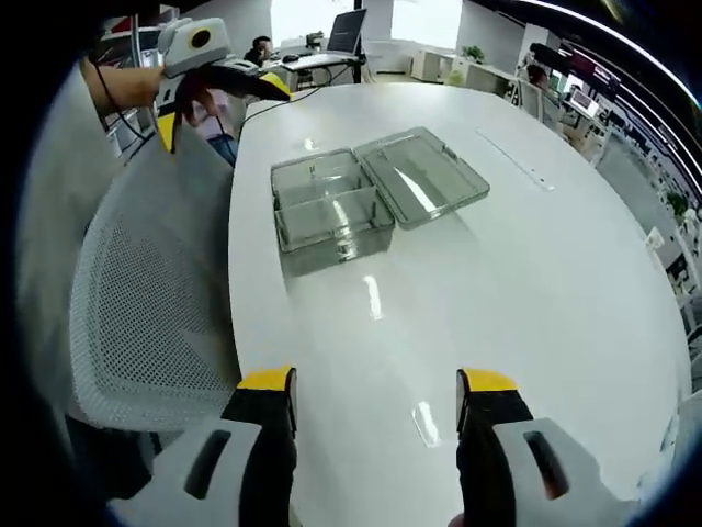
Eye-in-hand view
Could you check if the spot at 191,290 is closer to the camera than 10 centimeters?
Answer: No.
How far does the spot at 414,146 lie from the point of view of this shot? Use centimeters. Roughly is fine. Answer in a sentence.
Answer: In camera coordinates, the spot at 414,146 has a depth of 30 centimeters.
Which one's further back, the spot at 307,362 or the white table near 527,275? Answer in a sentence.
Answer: Of the spot at 307,362 and the white table near 527,275, the camera is farther from the white table near 527,275.
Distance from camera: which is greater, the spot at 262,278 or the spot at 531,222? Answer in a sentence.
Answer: In this photo, of the spot at 262,278 and the spot at 531,222, the more distant one is the spot at 531,222.
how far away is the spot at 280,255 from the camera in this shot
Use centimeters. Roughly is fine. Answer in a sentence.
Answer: Seen from the camera, the spot at 280,255 lies at a depth of 26 centimeters.
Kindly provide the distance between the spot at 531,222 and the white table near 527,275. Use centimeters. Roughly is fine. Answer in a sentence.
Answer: Going straight from the spot at 531,222 to the white table near 527,275 covers 12 centimeters.
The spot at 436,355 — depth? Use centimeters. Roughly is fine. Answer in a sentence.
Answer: The distance between the lens and the spot at 436,355 is 20 centimeters.
